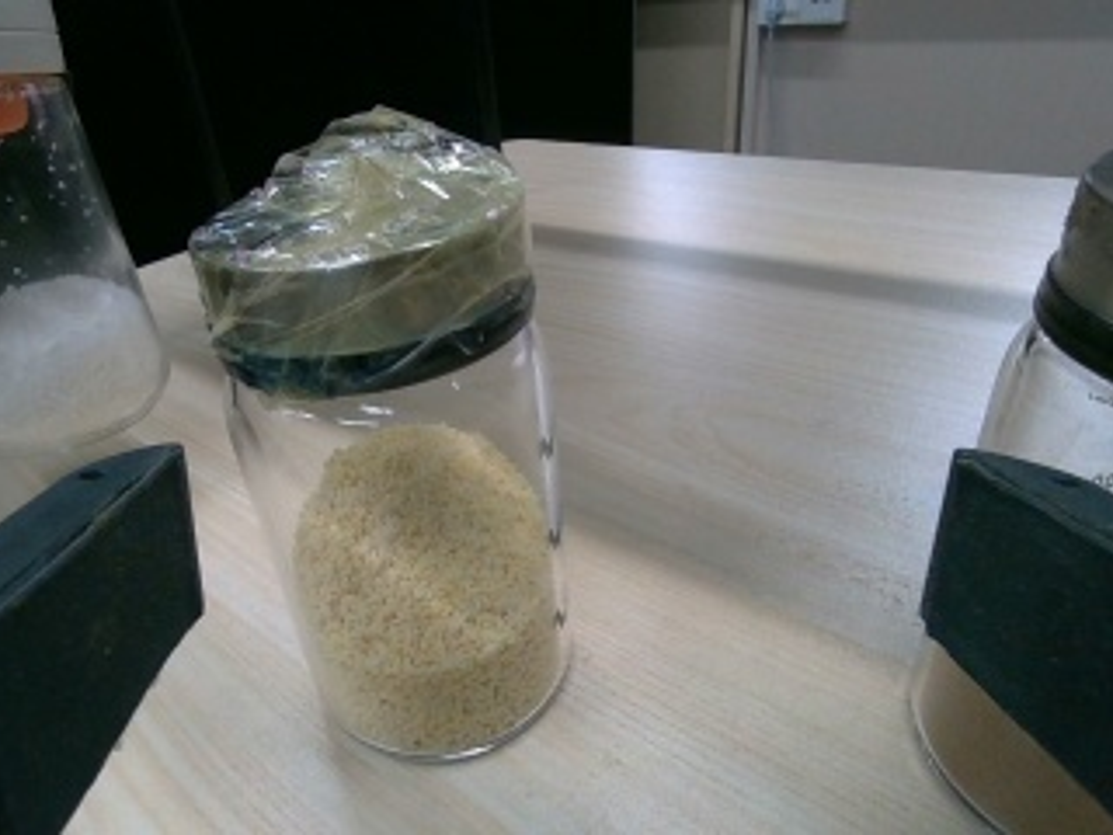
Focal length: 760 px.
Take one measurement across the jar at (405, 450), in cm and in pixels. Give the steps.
Physical size ~ 12.4 cm
Endpoints: (335, 122), (471, 754)
Apparent size = sqrt((471 - 335)**2 + (754 - 122)**2) = 646 px
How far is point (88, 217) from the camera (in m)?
0.22
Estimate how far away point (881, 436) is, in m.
0.24
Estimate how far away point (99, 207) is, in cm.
22.2
